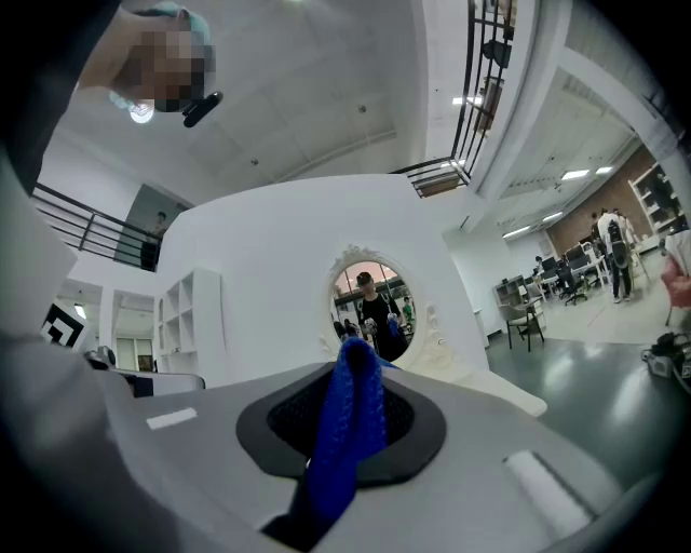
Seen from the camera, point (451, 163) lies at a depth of 254 centimetres.
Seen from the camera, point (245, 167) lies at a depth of 356 centimetres.
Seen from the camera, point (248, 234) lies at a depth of 128 centimetres.
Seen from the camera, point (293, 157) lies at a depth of 380 centimetres.
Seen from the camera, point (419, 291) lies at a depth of 77 centimetres.
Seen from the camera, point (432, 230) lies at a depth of 85 centimetres.
